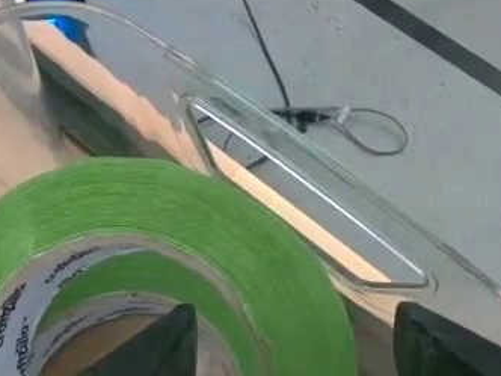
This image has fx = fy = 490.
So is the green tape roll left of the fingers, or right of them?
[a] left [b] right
a

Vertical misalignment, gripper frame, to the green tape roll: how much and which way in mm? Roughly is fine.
up 14mm

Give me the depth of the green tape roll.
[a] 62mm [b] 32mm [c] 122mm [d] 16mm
c

